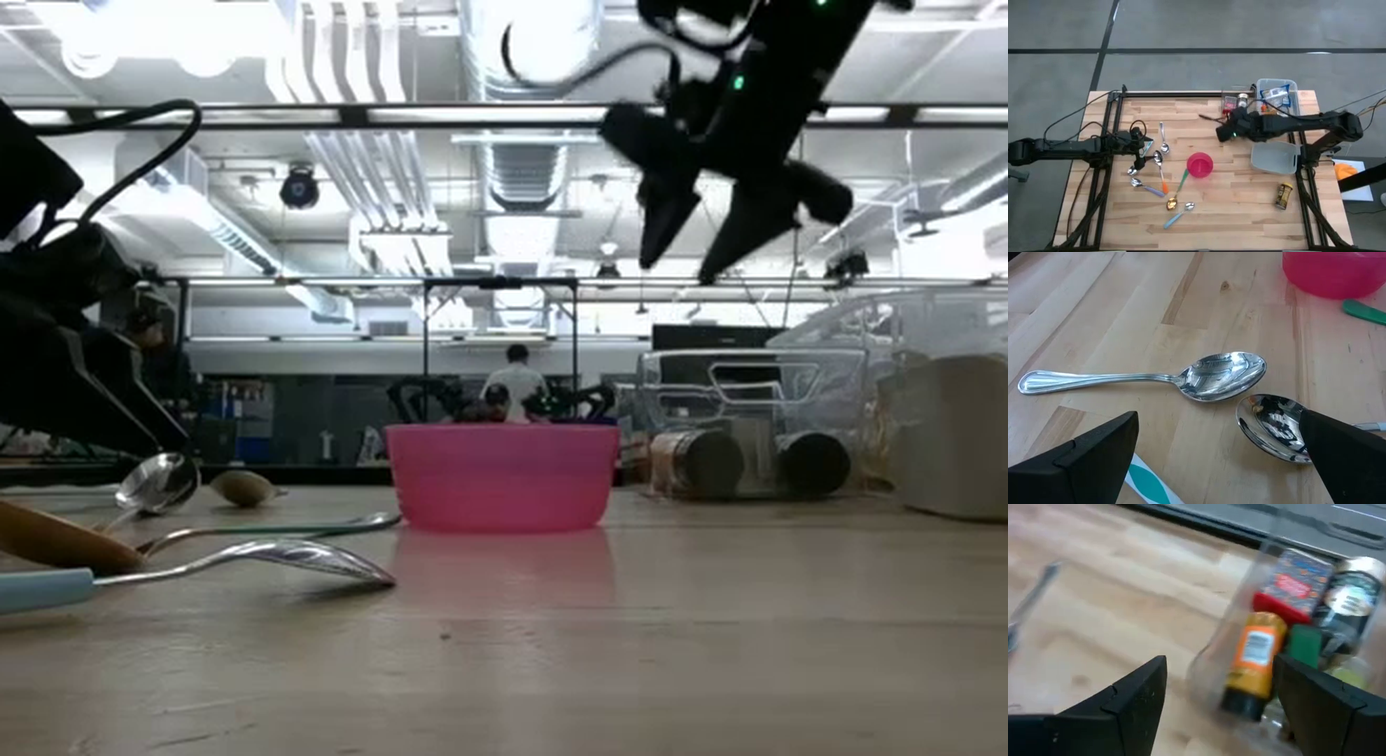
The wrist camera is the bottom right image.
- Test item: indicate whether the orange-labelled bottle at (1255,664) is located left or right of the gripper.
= right
